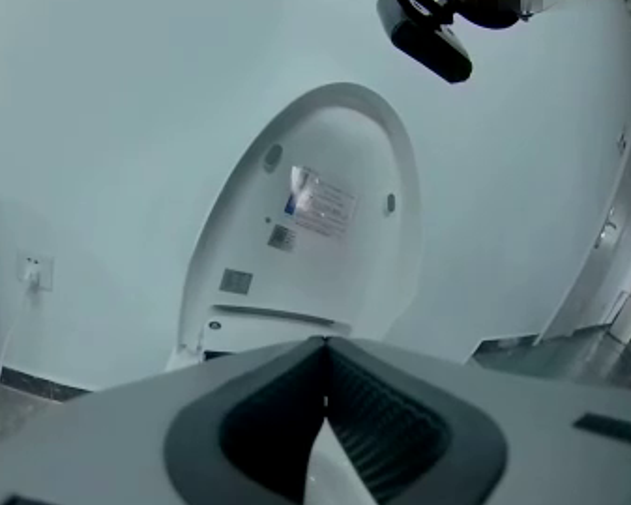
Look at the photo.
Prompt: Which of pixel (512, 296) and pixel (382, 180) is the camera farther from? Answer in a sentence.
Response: Checking pixel (512, 296) against pixel (382, 180), the farther from the camera turns out to be pixel (512, 296).

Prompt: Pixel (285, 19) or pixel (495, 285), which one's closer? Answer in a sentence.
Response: Comparing pixel (495, 285) and pixel (285, 19), the smaller distance from the camera belongs to pixel (285, 19).

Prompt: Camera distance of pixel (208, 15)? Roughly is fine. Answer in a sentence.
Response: The estimated depth of pixel (208, 15) from the camera is 36 centimeters.

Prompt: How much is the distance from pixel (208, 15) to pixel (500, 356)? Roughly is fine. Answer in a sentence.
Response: The straight-line distance between pixel (208, 15) and pixel (500, 356) is 201 centimeters.

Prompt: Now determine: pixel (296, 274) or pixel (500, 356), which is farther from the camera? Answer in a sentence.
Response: Given pixel (296, 274) and pixel (500, 356), the farther one from the lens is pixel (500, 356).

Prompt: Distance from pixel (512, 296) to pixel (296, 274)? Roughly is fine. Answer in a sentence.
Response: The 3D distance between pixel (296, 274) and pixel (512, 296) comes to 117 centimeters.

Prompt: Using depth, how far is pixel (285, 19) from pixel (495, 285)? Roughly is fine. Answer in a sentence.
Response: The actual distance between pixel (285, 19) and pixel (495, 285) is close to 118 centimeters.

